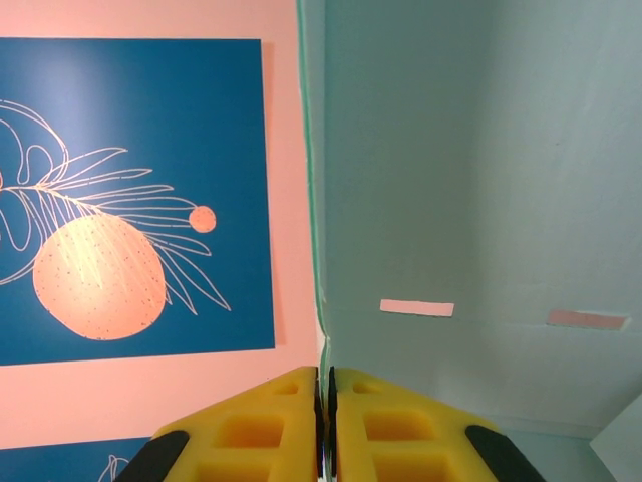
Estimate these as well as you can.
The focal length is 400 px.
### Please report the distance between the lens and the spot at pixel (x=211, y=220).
53.2 cm

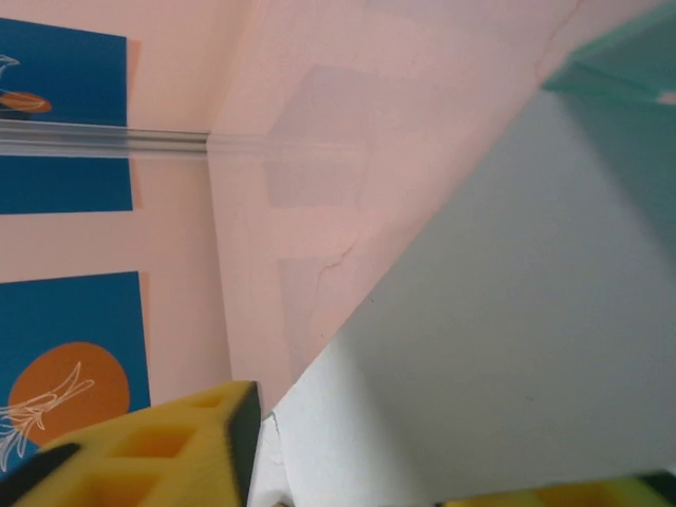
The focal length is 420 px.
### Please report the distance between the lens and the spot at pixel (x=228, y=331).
69.7 cm

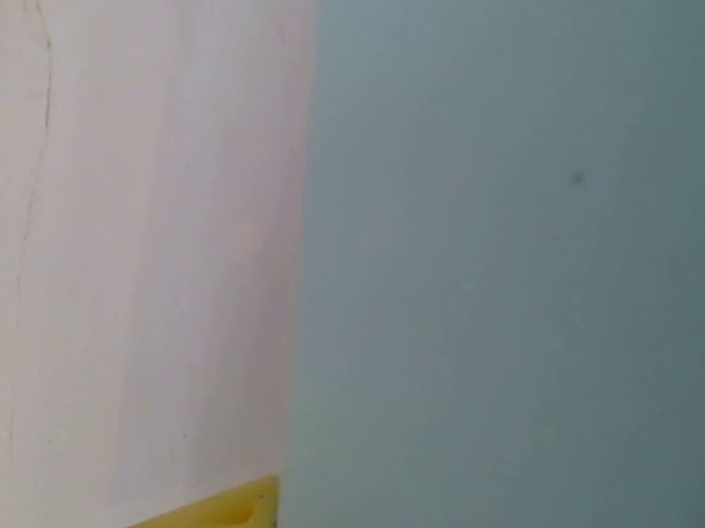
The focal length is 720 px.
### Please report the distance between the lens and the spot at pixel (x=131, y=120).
25.3 cm

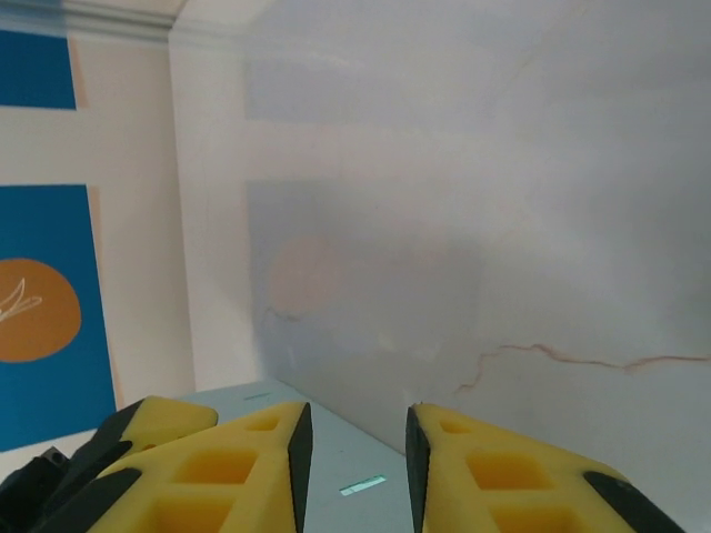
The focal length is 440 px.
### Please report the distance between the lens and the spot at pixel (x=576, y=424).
12.0 cm

